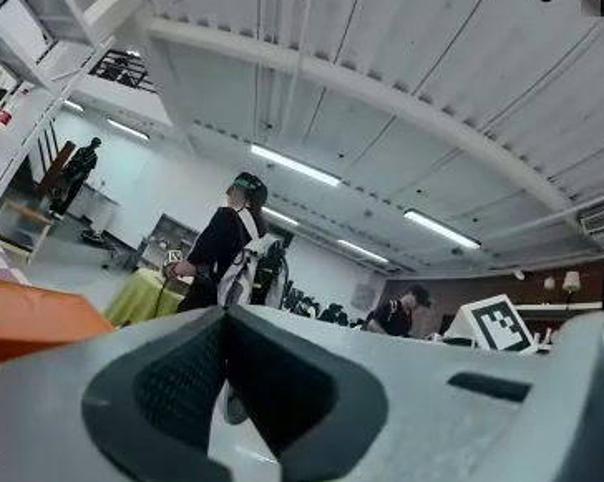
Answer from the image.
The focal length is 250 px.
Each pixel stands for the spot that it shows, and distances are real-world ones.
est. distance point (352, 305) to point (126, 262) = 4.84 metres.
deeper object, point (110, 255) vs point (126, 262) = Point (126, 262).
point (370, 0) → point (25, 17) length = 6.75 metres.
